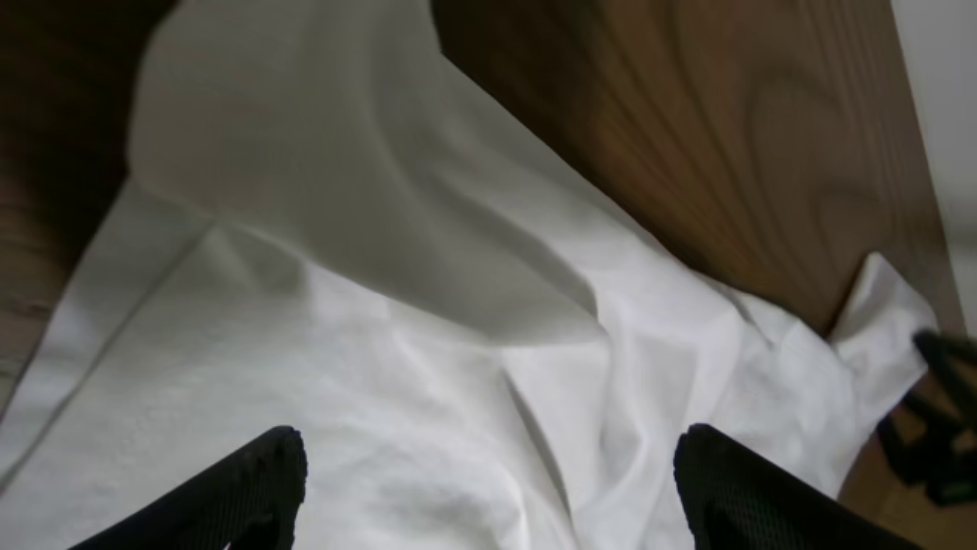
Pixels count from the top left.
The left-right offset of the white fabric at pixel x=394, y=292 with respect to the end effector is 2.6 cm to the left.
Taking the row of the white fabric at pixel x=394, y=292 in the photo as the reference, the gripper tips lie below it.
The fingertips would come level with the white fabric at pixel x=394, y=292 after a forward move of 5.2 cm.
